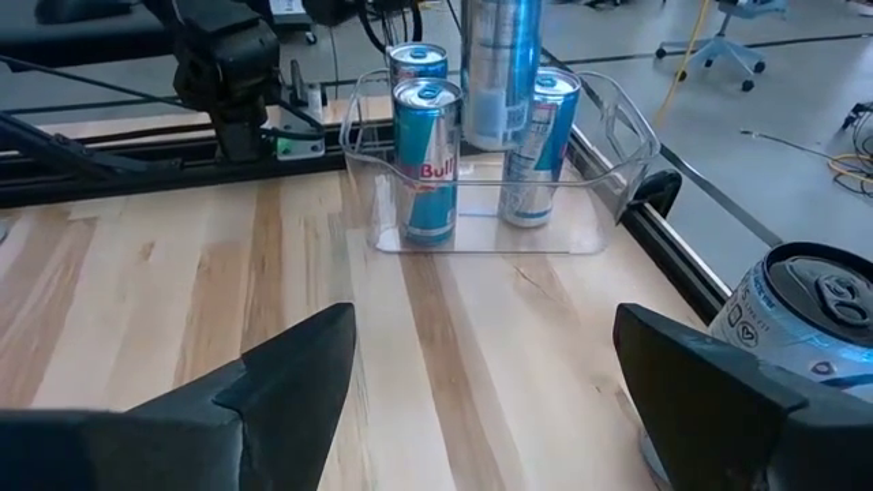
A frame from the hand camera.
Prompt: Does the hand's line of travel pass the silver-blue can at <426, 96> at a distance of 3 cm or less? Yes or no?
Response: No

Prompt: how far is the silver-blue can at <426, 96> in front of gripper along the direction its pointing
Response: Roughly 25.5 cm

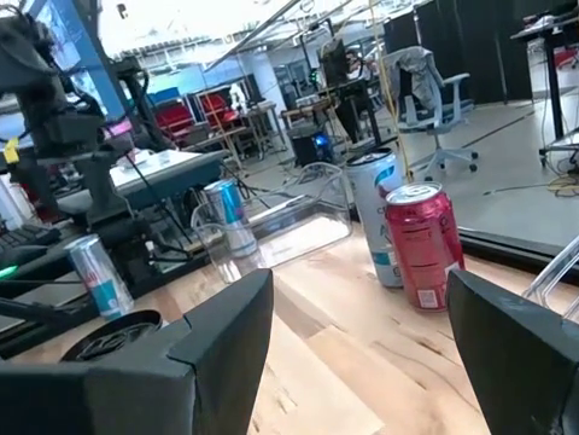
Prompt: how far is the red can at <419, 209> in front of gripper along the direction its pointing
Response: Roughly 24.6 cm

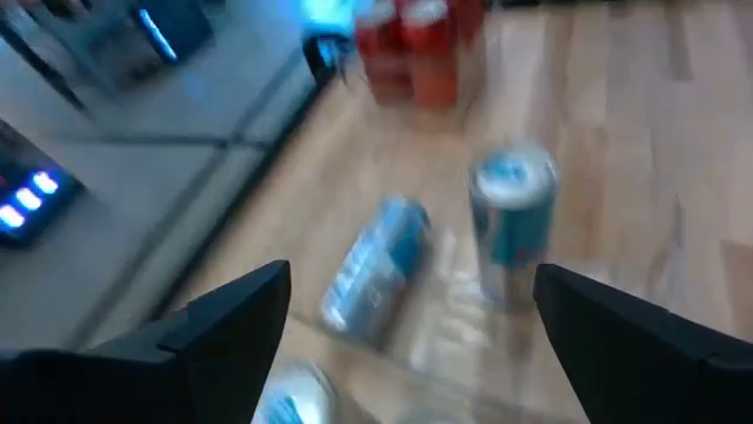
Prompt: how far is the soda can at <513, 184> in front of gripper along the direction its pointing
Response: Roughly 12.2 cm

